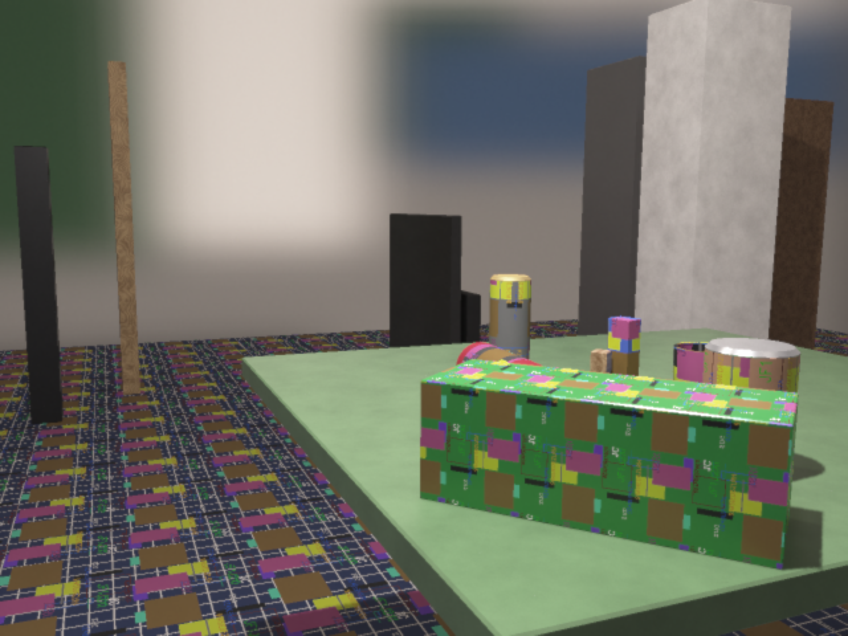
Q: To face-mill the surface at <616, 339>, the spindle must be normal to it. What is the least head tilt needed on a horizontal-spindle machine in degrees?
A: 0
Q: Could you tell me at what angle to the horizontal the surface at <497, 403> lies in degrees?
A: 90
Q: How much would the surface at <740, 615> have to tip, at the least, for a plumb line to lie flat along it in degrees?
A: 0
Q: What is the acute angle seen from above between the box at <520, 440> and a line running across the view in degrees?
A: 27
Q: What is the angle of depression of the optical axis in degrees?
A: 8
